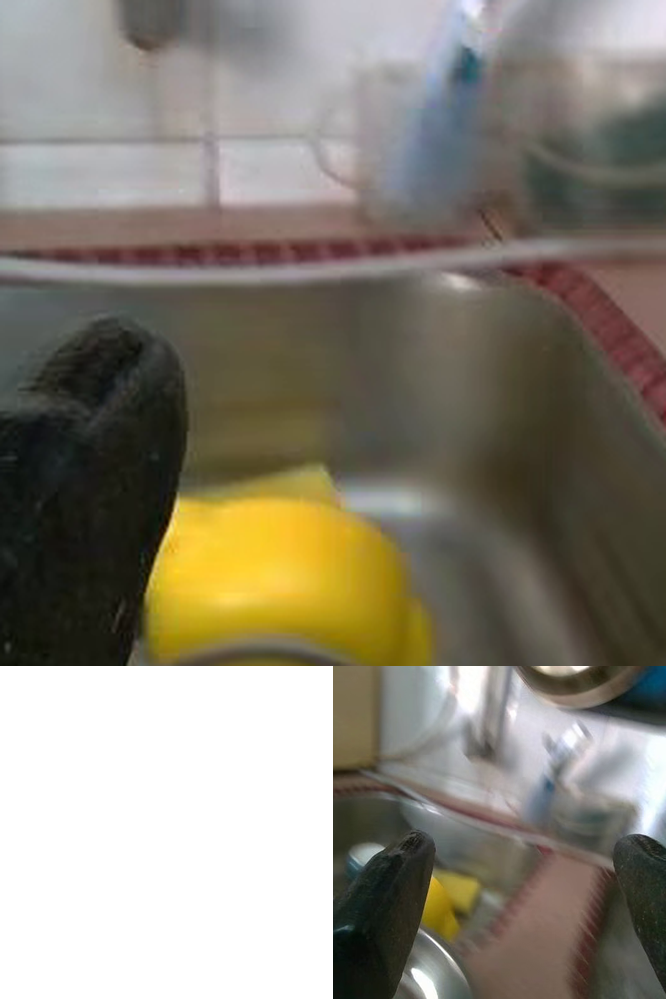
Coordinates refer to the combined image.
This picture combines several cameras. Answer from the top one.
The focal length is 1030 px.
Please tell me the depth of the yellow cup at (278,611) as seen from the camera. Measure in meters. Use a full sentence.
Relative to the camera, the yellow cup at (278,611) sits at a depth of 0.379 m.
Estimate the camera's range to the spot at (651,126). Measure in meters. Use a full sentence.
The z-distance from the camera to the spot at (651,126) is 0.470 m.
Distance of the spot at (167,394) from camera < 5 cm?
no
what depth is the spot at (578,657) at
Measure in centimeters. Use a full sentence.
The spot at (578,657) appears at a camera distance of 43.1 cm.
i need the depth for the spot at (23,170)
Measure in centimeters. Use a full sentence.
The spot at (23,170) lies at roughly 55.7 cm from the camera.
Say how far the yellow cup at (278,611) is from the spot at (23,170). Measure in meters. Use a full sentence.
The real-world distance between the yellow cup at (278,611) and the spot at (23,170) is approximately 0.297 m.
